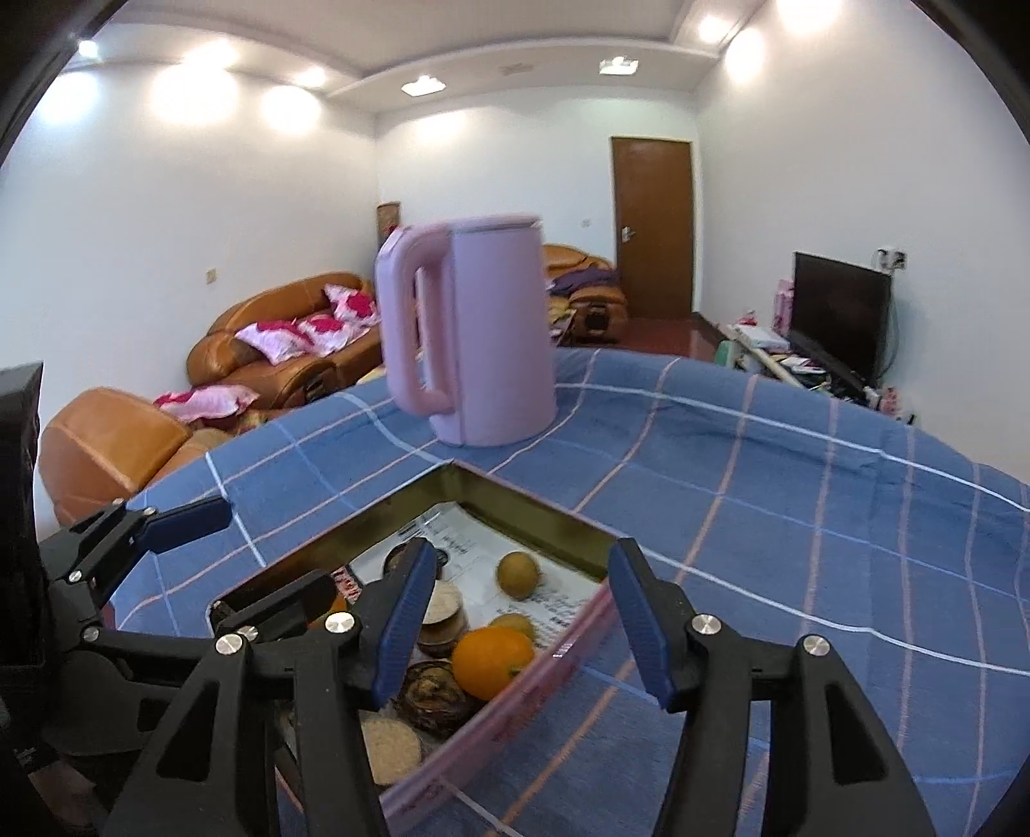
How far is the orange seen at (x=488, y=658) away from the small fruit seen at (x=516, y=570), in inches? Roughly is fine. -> roughly 3 inches
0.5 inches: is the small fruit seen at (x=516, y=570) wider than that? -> yes
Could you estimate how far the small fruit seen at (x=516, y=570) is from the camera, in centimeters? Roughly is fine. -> roughly 21 centimeters
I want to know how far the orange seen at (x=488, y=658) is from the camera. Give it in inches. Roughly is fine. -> roughly 6 inches
